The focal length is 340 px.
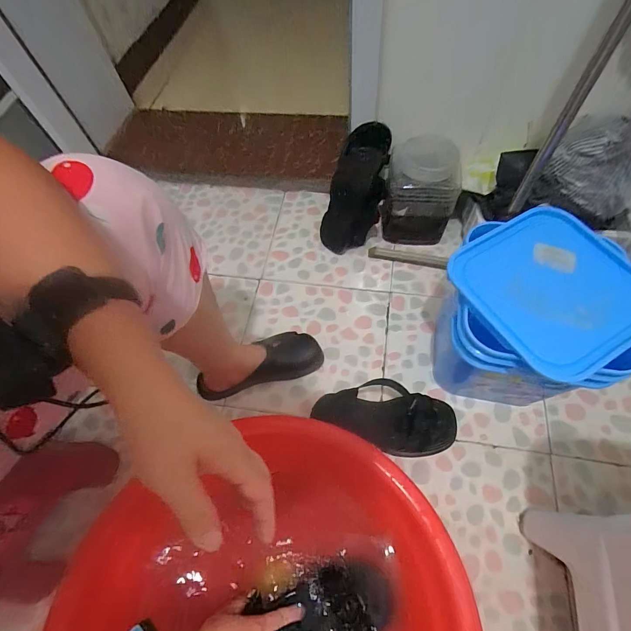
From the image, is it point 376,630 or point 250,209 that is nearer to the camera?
point 376,630

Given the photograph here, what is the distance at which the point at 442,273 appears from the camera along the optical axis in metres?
0.781

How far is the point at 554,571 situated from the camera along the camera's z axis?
1.606 feet

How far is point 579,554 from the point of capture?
0.384m

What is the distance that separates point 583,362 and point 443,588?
0.337 metres

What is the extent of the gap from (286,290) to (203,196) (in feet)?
1.557

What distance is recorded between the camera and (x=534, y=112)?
27.70 inches

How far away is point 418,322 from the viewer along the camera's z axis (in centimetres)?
73.1

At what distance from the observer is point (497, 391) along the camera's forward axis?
22.42 inches

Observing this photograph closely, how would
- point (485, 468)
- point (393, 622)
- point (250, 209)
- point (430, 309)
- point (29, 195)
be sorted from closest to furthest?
point (29, 195) < point (393, 622) < point (485, 468) < point (430, 309) < point (250, 209)

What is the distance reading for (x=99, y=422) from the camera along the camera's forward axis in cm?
65.7

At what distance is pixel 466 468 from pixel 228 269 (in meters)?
0.681

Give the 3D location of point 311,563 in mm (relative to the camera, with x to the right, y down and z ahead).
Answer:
(-5, 364, 479)

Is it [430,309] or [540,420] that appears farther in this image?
[430,309]

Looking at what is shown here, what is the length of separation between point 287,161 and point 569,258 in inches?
28.84

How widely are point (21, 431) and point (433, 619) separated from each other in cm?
53.3

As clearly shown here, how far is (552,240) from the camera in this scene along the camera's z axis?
500 mm

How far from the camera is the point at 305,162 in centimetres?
95.1

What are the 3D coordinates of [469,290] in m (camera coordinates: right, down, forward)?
(0.218, -0.036, 0.474)

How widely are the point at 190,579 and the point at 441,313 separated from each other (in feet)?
2.068

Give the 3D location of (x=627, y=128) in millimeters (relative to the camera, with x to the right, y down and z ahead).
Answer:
(540, -322, 584)

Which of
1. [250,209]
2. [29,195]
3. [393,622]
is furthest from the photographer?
[250,209]

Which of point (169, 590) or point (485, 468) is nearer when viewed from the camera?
point (169, 590)
